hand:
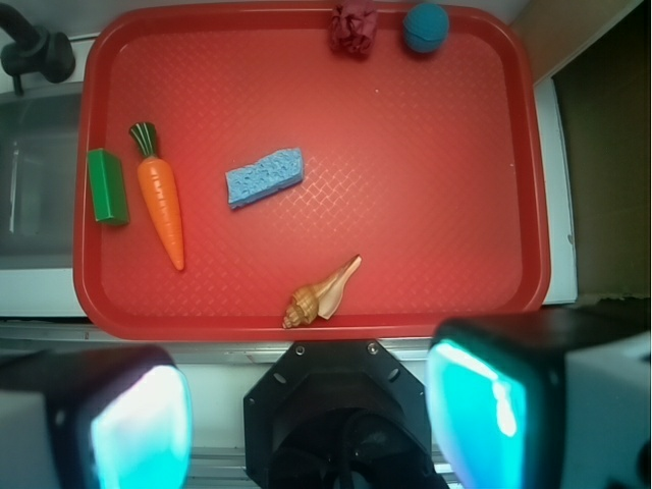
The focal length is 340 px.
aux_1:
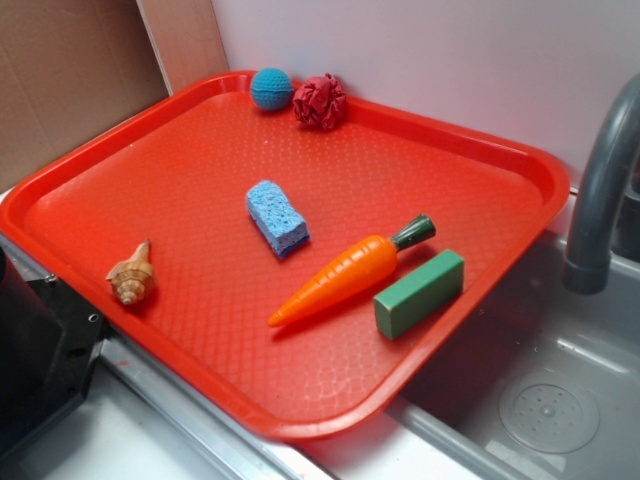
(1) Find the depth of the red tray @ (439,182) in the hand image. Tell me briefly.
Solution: Somewhere near 11.9in.
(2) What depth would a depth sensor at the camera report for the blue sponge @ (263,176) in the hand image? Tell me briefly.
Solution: Looks like 11.2in.
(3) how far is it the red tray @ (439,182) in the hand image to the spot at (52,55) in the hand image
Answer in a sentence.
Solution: The distance is about 15.1in.
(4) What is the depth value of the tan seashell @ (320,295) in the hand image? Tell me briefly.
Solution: 10.7in.
